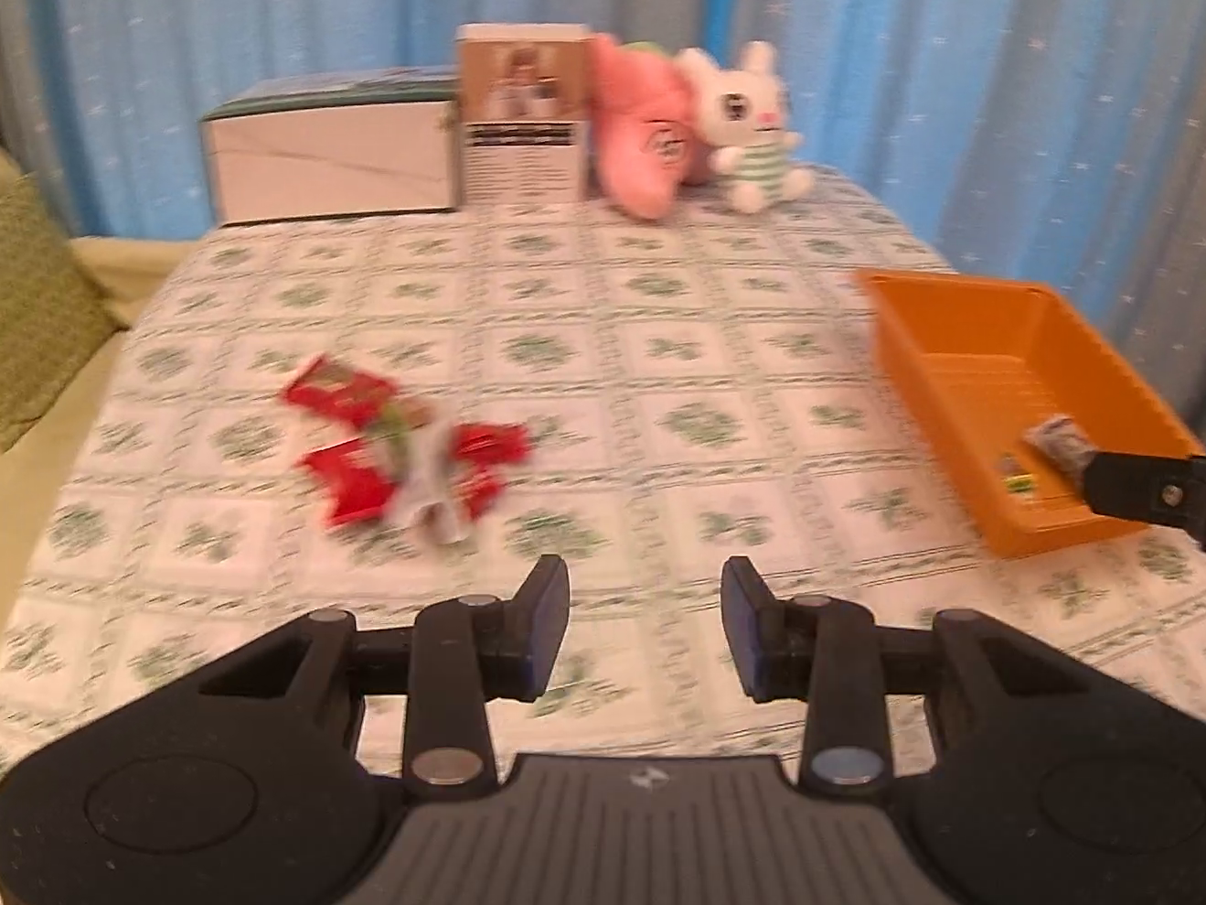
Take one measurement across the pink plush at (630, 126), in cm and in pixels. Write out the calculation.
True span ≈ 10.6 cm
Edge pixels: (593, 129), (692, 122)
Span in the image = √((692 − 593)² + (129 − 122)²) = 99 px
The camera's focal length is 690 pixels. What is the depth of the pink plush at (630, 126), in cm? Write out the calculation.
Distance from the camera = focal length × true span / span in the image = 690 × 10.6 / 99 = 73.9 cm
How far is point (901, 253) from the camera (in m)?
0.685
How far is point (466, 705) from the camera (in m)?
0.071
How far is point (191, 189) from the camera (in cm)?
101.3
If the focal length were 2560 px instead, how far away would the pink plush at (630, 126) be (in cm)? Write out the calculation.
Distance from the camera = focal length × true span / span in the image = 2560 × 10.6 / 99 = 274.1 cm
